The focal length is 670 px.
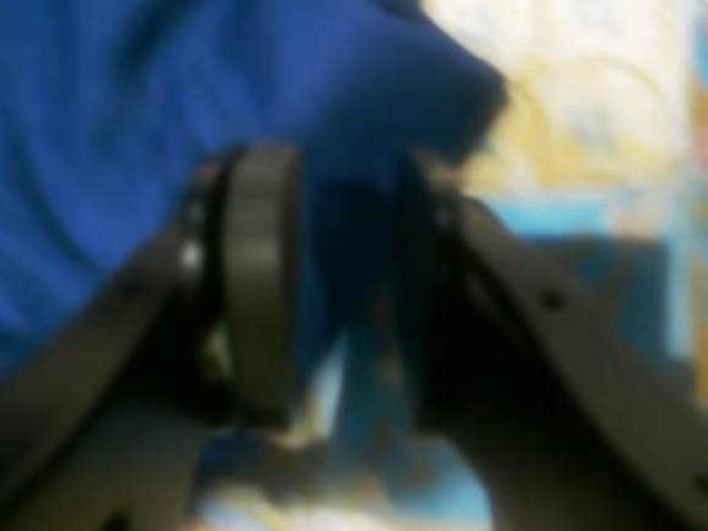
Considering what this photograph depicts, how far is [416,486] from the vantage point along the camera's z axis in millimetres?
191

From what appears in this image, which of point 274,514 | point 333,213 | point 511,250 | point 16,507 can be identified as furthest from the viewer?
point 274,514

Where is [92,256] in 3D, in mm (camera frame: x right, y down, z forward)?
(-71, -3, 182)

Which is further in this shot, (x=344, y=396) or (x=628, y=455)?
(x=344, y=396)

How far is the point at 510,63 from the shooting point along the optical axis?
0.17m

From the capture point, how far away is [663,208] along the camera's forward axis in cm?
16.4

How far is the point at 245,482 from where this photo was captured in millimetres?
204

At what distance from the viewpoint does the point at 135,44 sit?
0.17 metres

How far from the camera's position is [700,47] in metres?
0.16

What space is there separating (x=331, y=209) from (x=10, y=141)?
0.10m

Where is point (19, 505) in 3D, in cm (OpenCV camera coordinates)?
(-2.7, 1.9, 5.4)

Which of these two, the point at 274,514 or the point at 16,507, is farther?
the point at 274,514

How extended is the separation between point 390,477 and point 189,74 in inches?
4.83

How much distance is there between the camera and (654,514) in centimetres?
5.5

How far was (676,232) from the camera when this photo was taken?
16.4 centimetres

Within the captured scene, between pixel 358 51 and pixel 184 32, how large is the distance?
4.7cm

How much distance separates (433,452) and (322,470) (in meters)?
0.03

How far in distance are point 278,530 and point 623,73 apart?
0.520 feet

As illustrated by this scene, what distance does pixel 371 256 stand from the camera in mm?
163

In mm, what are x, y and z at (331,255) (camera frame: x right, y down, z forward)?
(-6, -3, 164)

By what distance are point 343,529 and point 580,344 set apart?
5.72 inches

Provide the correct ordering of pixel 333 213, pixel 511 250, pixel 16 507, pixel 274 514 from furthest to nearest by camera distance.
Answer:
pixel 274 514
pixel 333 213
pixel 511 250
pixel 16 507
